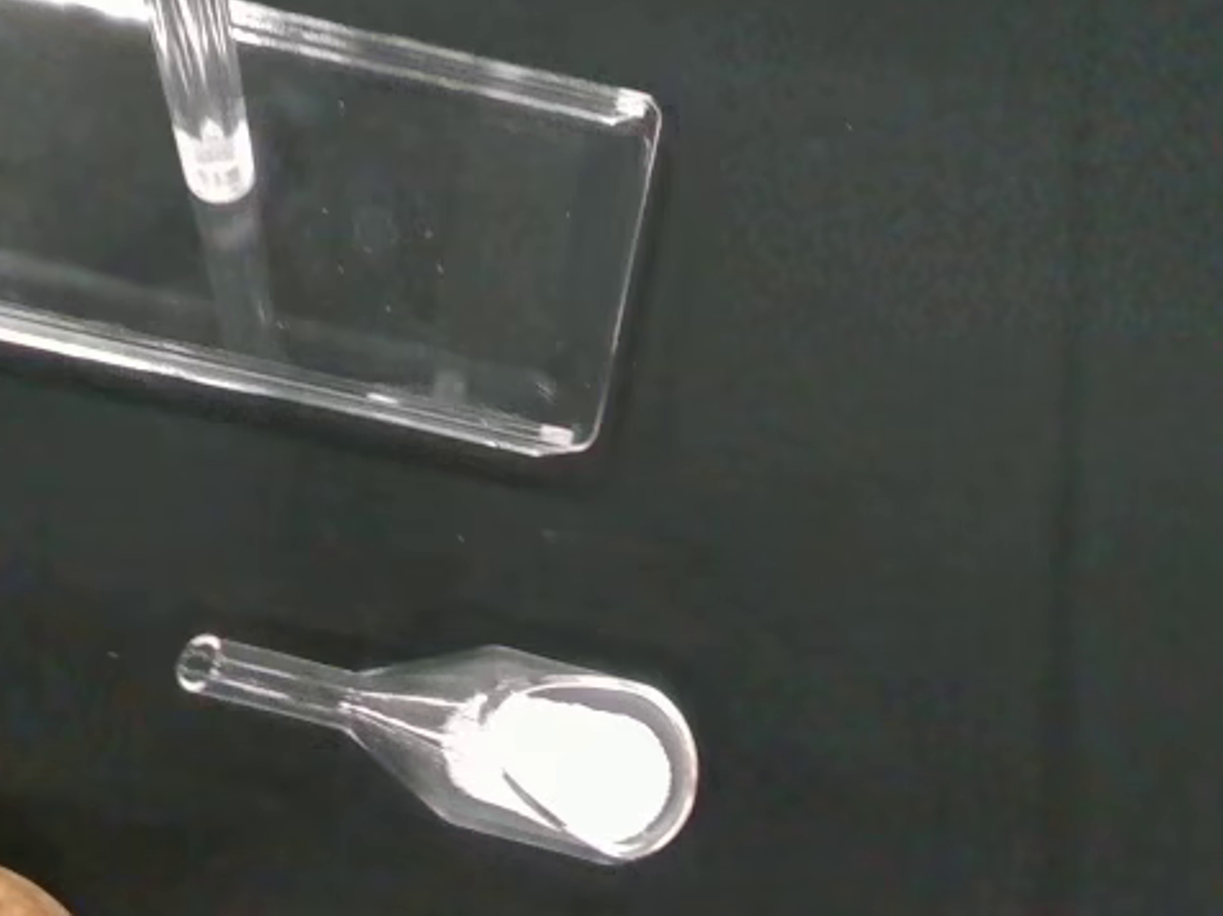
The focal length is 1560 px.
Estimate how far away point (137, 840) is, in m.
0.312
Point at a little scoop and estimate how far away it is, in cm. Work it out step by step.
Pixel: (537, 750)
Edges: (183, 656), (695, 795)
Size in pixels = sqrt((695 - 183)^2 + (795 - 656)^2) = 531 px
Physical size ≈ 10.9 cm
Depth = focal length * physical size / size in pixels = 1560 * 10.9 / 531 = 32.0 cm
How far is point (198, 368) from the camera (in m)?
0.353
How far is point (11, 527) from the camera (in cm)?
33.4
